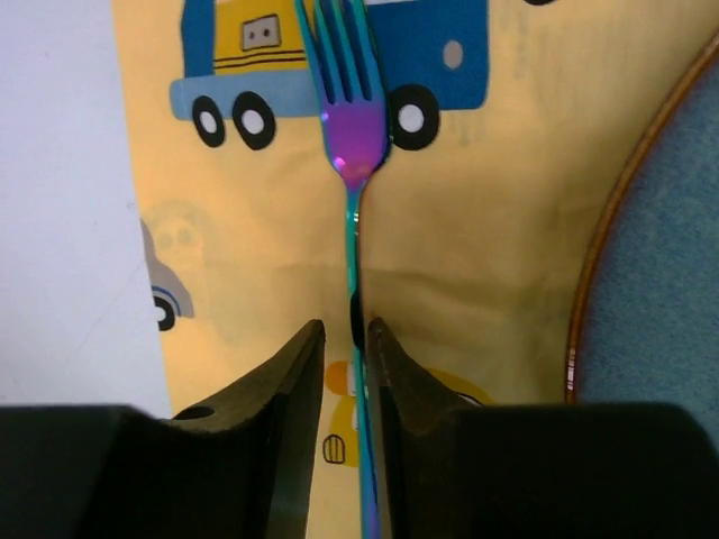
1. Checking: how far is the iridescent fork at (x=355, y=145) from my camera right now? [mm]
132
2. Is the yellow car-print placemat at (x=472, y=258) on the gripper's right or left side?
right
3. Relative to my fingertips, how far to the side is the iridescent fork at (x=355, y=145)? [mm] Count right as positive.
4
